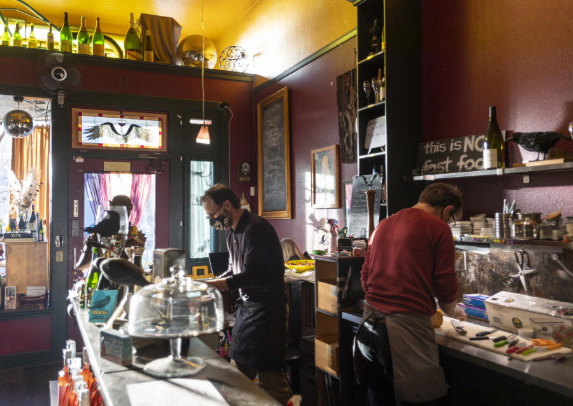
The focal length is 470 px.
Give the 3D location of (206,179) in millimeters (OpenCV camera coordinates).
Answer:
(-1014, -294, 5988)

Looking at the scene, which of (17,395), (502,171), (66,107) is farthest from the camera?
(66,107)

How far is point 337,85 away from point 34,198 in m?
4.40

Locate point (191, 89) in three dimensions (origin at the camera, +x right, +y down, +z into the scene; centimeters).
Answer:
(-120, -143, 592)

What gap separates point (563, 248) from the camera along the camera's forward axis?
2.44 metres

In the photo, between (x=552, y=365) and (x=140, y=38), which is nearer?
(x=552, y=365)

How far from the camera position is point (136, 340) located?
173 centimetres

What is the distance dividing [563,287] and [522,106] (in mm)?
1035

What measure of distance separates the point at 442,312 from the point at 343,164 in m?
1.88

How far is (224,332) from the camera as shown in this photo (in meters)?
4.24

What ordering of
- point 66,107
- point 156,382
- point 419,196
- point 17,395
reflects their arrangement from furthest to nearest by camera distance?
point 66,107 > point 17,395 > point 419,196 > point 156,382

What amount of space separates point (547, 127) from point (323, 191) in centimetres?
228

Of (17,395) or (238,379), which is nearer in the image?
(238,379)

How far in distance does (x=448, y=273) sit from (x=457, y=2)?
195 cm

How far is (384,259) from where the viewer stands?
2.33m

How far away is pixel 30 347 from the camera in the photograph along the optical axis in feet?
16.7

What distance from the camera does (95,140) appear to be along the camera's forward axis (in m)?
5.48

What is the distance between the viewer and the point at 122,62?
5.56 m

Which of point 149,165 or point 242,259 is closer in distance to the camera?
point 242,259

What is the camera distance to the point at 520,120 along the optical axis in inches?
107

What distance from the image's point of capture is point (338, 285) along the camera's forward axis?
3037 millimetres

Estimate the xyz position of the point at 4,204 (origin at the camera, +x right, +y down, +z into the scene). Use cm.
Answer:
(-528, 2, 882)

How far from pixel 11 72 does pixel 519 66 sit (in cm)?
499
